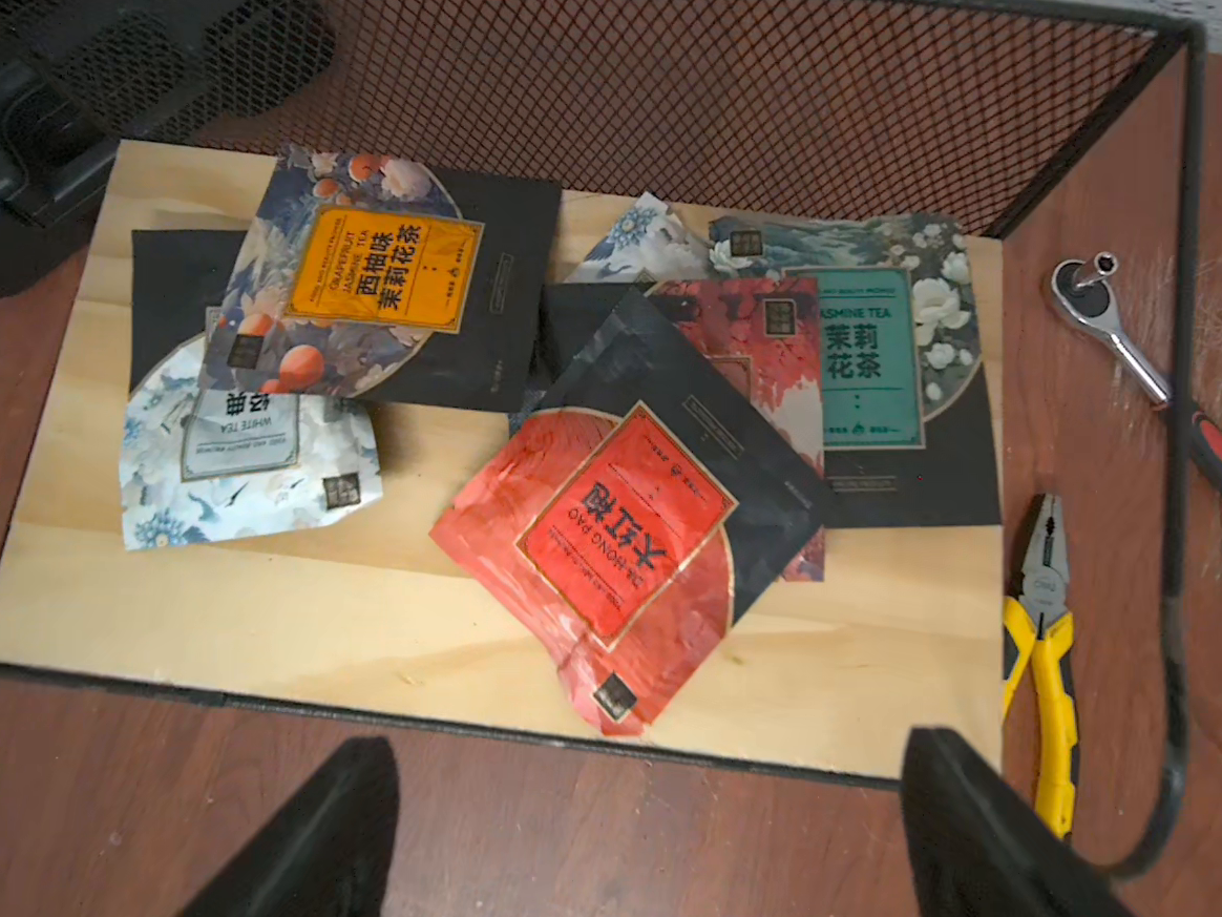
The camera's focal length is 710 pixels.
the tea bags broader than 60 millimeters
Answer yes or no.
yes
Compute the depth of the tea bags in camera coordinates.
approximately 218 millimeters
Report the depth value at the shelf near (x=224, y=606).
approximately 207 millimeters
depth of the red sachet
approximately 200 millimeters
